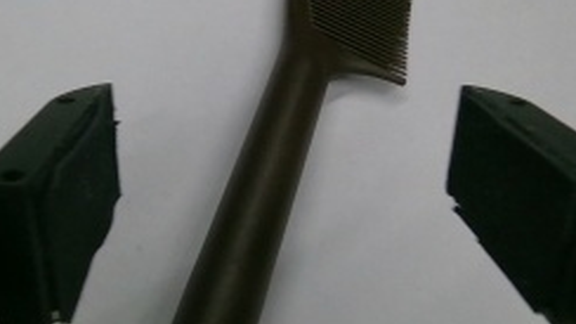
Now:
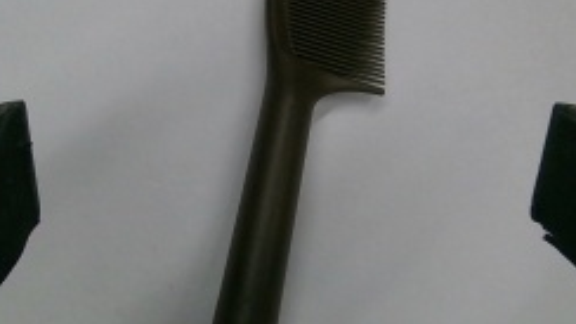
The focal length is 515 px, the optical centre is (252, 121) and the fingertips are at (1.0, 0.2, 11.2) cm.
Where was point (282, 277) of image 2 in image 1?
[278, 245]
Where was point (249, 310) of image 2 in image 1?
[236, 271]
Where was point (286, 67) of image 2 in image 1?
[305, 35]
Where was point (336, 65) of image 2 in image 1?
[356, 47]
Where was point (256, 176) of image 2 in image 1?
[260, 132]
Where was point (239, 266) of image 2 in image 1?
[229, 221]
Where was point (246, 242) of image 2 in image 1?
[243, 193]
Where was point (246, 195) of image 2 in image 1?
[249, 145]
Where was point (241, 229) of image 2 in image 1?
[238, 178]
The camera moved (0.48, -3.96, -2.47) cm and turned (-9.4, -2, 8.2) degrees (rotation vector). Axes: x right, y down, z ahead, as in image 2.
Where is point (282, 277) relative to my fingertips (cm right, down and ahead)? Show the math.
Same point in image 1: (278, 245)
Lens distortion: small
Without the rotation = (278, 245) rotated by (9.4, 2, -8.2) degrees = (306, 153)
Disparity in y = 153 − 277 = -124 px
Pixels from centre = 153 − 121 = 32 px
Depth = (focal length × move down − pixels from centre × move ahead) ÷ disparity = (515 × (-3.96) − 32 × (-2.47)) ÷ (-124) = (-2039.4 − (-79.04)) ÷ (-124) = -1960.36 ÷ (-124) = 15.8 cm
Right of the camera = (x − centre x) × depth ÷ focal length = (282 − 252) × 15.8 ÷ 515 = 0.9 cm
Down from the camera = (y − centre y) × depth ÷ focal length = (277 − 121) × 15.8 ÷ 515 = 4.8 cm
From the fingertips = (right, down, depth) − fingertips = (0.9, 4.8, 15.8) − (1.0, 0.2, 11.2) = (-0.1, 4.6, 4.6) cm
Between the fingers? no
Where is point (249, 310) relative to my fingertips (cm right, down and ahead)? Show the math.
Same point in image 1: (236, 271)
Lens distortion: small
Without the rotation = (236, 271) rotated by (9.4, 2, -8.2) degrees = (269, 182)
Disparity in y = 182 − 310 = -128 px
Pixels from centre = 182 − 121 = 61 px
Depth = (focal length × move down − pixels from centre × move ahead) ÷ disparity = (515 × (-3.96) − 61 × (-2.47)) ÷ (-128) = (-2039.4 − (-150.67)) ÷ (-128) = -1888.73 ÷ (-128) = 14.8 cm
Right of the camera = (x − centre x) × depth ÷ focal length = (249 − 252) × 14.8 ÷ 515 = -0.1 cm
Down from the camera = (y − centre y) × depth ÷ focal length = (310 − 121) × 14.8 ÷ 515 = 5.4 cm
From the fingertips = (right, down, depth) − fingertips = (-0.1, 5.4, 14.8) − (1.0, 0.2, 11.2) = (-1.1, 5.2, 3.6) cm
Between the fingers? no
